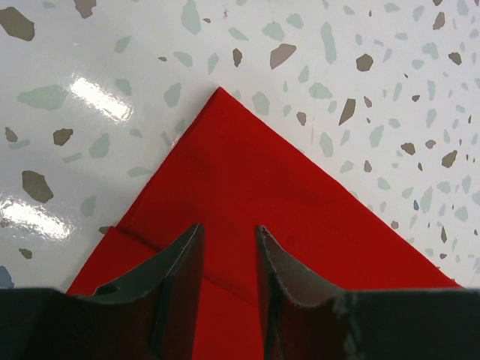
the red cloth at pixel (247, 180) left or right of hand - right
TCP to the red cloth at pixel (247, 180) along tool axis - 6.3 cm
